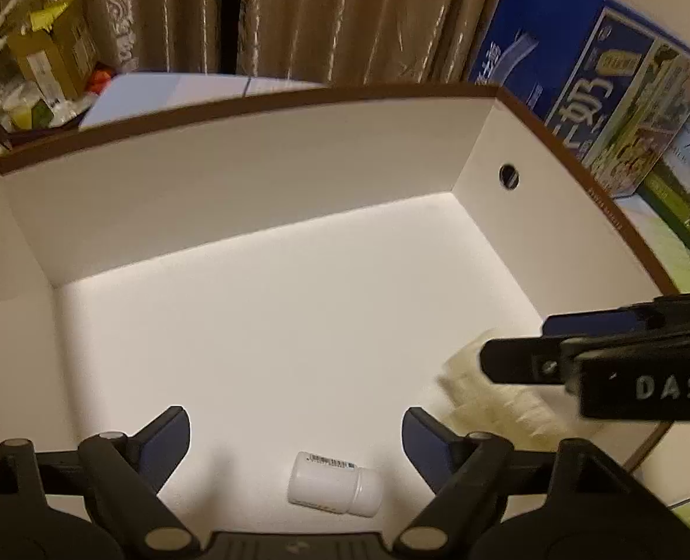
> How much distance separates the camera from the spot at pixel (265, 173)? I need it in cm. A rough figure will do. Digits only.
25
> From this vantage point, how far off is the brown-rimmed box at (249, 230)? I need it in cm. A rough figure will do. Digits only.
28
> Which is more close to camera, the spot at pixel (241, 168) or the spot at pixel (138, 528)?
spot at pixel (138, 528)
